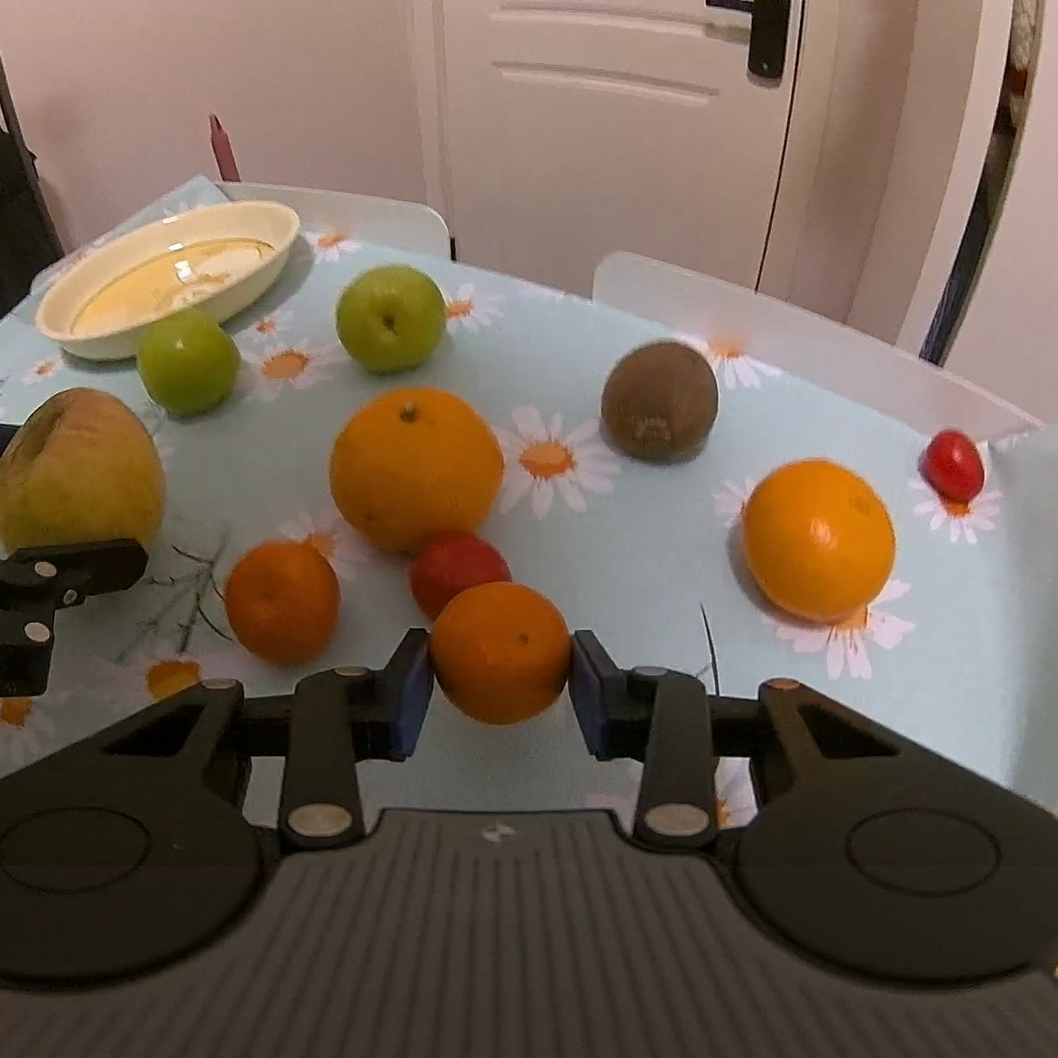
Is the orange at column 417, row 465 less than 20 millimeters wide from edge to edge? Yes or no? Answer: No
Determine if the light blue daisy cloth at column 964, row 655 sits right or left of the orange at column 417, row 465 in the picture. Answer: Right
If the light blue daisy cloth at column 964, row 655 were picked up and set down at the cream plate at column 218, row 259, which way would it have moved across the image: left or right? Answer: Left
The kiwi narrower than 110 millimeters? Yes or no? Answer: Yes
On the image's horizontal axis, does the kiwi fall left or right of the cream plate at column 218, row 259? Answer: Right
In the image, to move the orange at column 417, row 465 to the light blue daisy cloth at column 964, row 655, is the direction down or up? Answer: Down
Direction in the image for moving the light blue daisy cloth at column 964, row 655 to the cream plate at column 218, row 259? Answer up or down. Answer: Up
